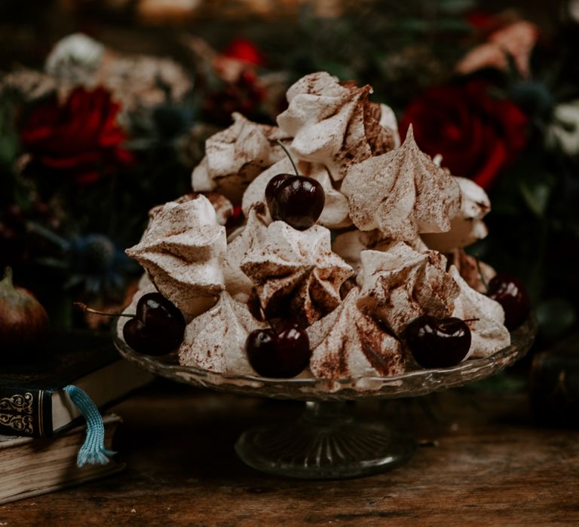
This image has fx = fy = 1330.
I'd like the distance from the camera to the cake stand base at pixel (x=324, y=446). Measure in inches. About 25.5 inches from the camera.
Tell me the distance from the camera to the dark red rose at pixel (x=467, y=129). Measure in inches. Maybe 28.2 inches.
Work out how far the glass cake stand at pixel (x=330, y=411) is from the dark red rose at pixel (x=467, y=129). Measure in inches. I'd say 6.8 inches.
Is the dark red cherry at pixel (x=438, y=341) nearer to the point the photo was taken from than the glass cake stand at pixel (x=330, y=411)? yes
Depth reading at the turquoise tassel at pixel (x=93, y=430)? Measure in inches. About 23.9 inches.
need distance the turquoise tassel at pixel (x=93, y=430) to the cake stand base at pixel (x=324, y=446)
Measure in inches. Roughly 4.5 inches.
